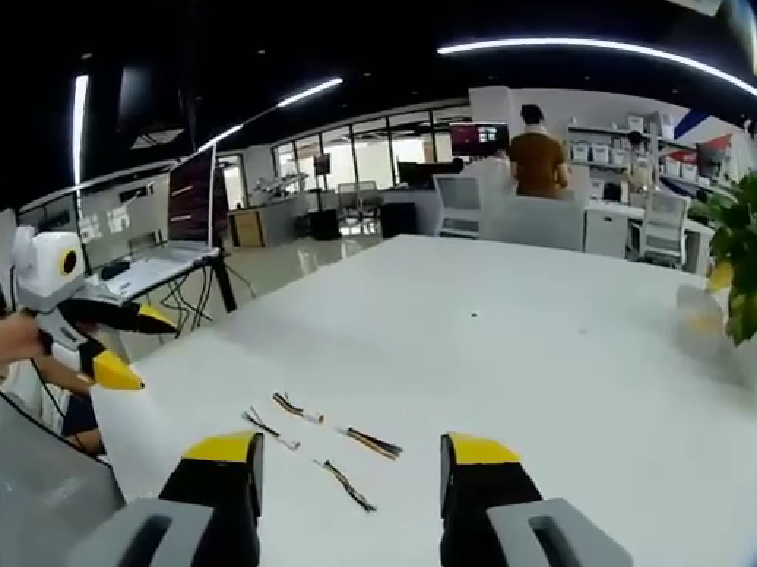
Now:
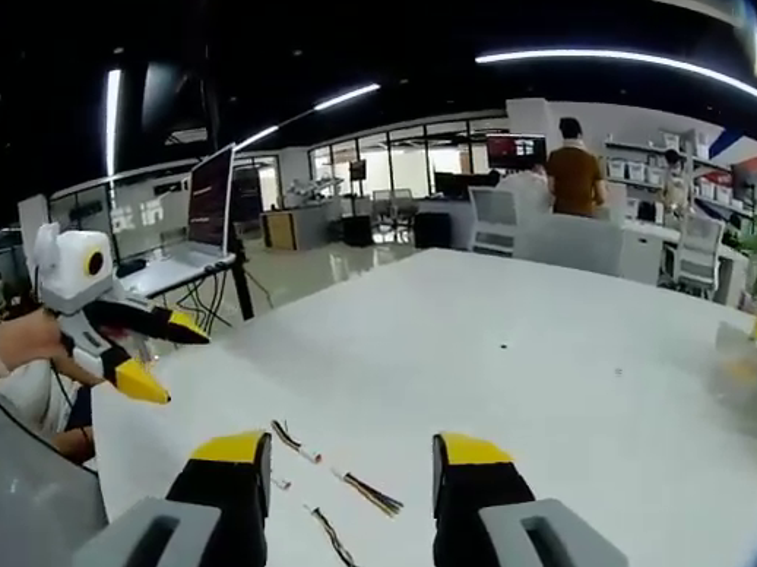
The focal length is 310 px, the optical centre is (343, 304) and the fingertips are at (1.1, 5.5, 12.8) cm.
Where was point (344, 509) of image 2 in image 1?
[351, 458]
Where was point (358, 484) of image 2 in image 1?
[360, 435]
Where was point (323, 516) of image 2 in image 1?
[334, 467]
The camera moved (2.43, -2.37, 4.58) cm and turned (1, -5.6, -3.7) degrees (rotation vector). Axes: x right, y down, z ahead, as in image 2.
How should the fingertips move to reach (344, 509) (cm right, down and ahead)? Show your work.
In image 1: (351, 458)
Lens distortion: too large to triangulate
Estimated depth ≈ 24.5 cm
Right of the camera ≈ 0.0 cm
Down from the camera ≈ 19.2 cm
Offset = (right, down, depth) − fingertips = (0.0, 19.2, 24.5) − (1.1, 5.5, 12.8) = (-1.1, 13.7, 11.7) cm
If I closed now, would that point be between the fingertips? no
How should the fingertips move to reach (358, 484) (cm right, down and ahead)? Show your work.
In image 1: (360, 435)
Lens distortion: too large to triangulate
Estimated depth ≈ 27.2 cm
Right of the camera ≈ 1.5 cm
Down from the camera ≈ 17.9 cm
Offset = (right, down, depth) − fingertips = (1.5, 17.9, 27.2) − (1.1, 5.5, 12.8) = (0.4, 12.4, 14.4) cm
If I closed now, would that point be between the fingertips? no
